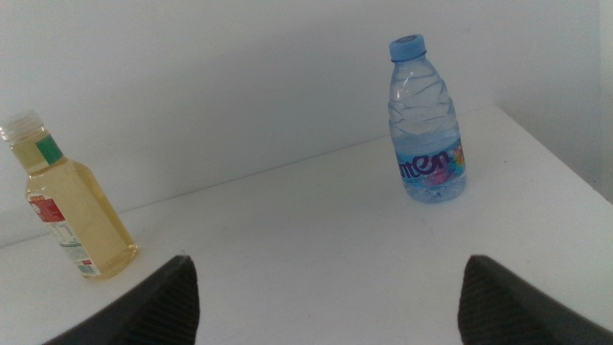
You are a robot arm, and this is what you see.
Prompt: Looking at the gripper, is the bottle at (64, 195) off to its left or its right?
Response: left

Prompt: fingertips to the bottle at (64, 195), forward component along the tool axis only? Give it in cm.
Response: 33.4cm

